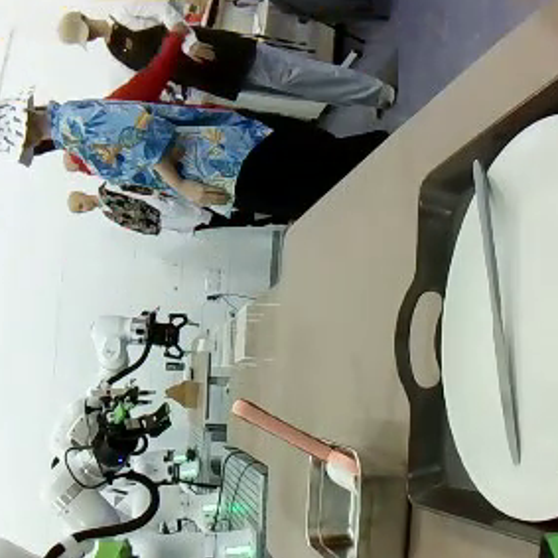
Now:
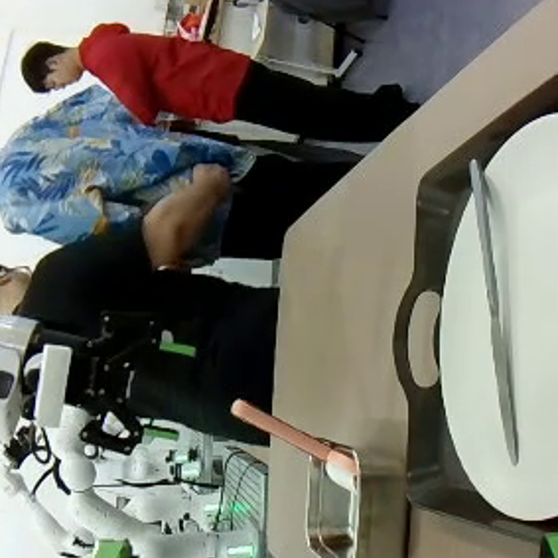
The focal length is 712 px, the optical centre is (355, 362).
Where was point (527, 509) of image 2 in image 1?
[528, 510]
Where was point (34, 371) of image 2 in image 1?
moved
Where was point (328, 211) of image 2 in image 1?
[329, 212]
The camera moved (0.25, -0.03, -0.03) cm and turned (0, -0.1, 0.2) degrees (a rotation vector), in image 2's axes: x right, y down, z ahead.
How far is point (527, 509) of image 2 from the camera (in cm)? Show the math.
Match in image 1: (528, 510)
Lens distortion: too large to triangulate
Depth by eye: about 43.3 cm
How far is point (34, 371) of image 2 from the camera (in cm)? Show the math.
Match in image 1: it moved, so can't triangulate
Depth by eye: about 64.6 cm
